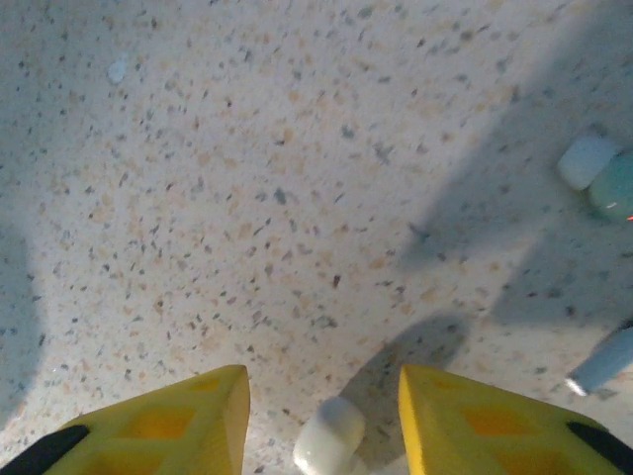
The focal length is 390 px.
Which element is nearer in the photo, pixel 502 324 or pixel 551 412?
pixel 551 412

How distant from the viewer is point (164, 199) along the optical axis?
0.12 m

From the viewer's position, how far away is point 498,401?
70mm

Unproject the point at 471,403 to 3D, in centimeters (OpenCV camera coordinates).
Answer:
(2.8, 2.9, 7.0)

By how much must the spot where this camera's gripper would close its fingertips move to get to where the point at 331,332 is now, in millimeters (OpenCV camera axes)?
(3, -9, 16)

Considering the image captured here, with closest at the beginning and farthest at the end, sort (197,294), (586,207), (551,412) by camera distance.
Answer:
(551,412) → (586,207) → (197,294)

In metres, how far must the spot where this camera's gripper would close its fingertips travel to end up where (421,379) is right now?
0.03

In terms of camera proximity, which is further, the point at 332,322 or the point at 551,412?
the point at 332,322

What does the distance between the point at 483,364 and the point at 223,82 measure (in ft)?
0.36

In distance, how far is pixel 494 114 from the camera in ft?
0.33

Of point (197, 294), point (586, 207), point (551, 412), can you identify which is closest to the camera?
point (551, 412)

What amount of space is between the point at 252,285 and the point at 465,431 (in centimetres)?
7.1

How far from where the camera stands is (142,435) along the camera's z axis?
6.9cm

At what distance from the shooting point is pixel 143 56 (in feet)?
0.41

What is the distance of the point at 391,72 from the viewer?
0.355 ft

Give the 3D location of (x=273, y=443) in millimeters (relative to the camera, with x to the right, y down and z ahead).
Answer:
(-13, 59, 112)

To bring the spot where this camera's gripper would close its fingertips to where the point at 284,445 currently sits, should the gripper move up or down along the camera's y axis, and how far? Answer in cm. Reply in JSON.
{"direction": "down", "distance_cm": 2.4}

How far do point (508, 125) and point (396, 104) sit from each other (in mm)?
30

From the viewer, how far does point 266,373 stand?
11.3 cm

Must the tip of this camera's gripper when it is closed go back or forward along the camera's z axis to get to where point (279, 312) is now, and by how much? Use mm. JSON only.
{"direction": "forward", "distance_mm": 20}

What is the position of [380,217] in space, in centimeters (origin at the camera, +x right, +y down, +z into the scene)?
(1.7, -0.7, 10.7)

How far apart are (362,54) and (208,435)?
0.335 feet

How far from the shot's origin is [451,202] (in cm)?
10.3

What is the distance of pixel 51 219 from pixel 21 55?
0.200 feet

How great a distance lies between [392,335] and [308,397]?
3.0cm

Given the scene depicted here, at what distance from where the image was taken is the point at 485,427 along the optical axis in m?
0.07

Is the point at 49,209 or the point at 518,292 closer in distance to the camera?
the point at 518,292
